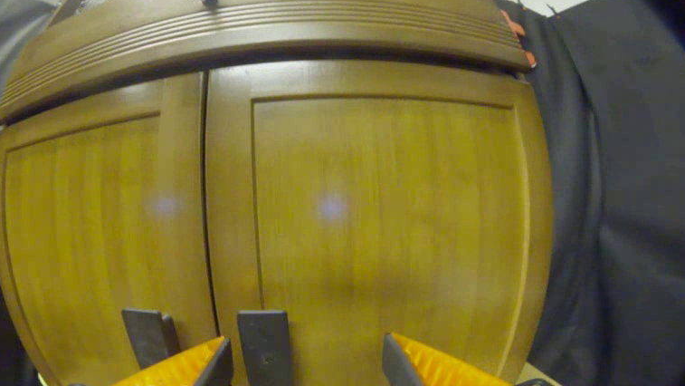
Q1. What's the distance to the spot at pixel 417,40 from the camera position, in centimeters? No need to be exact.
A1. 20 cm.

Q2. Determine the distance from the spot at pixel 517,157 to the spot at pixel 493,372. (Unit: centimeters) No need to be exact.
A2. 23 cm.

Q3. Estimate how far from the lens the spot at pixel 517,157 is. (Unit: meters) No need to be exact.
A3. 0.21 m.

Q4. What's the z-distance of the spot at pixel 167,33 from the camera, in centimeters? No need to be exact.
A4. 17 cm.

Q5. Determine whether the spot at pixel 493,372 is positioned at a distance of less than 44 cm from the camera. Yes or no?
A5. Yes.

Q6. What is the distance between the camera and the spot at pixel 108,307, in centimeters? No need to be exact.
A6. 16 cm.

